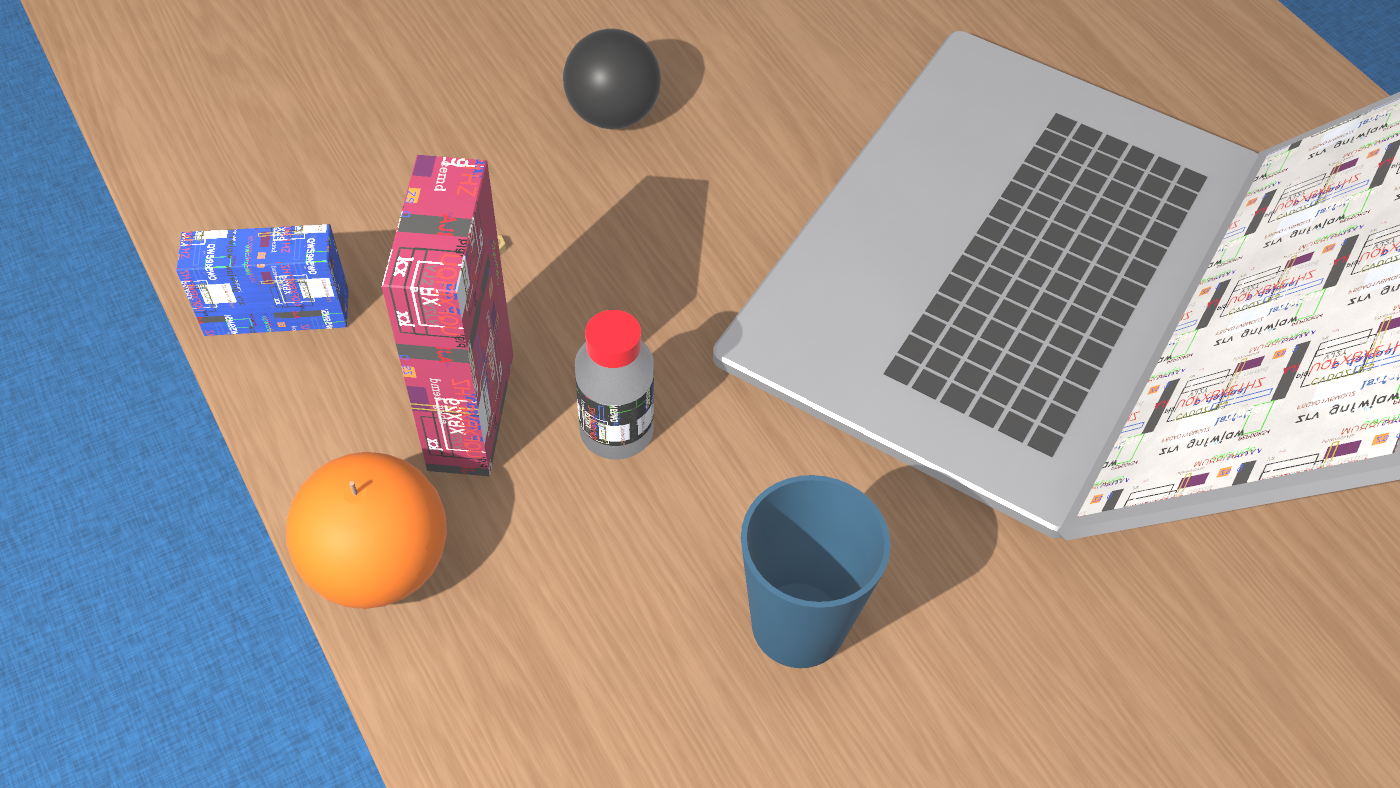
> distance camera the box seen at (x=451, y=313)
The box seen at (x=451, y=313) sits about 702mm away.
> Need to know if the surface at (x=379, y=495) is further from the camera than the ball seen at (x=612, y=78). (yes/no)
no
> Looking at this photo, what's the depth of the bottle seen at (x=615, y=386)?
That's 781mm.
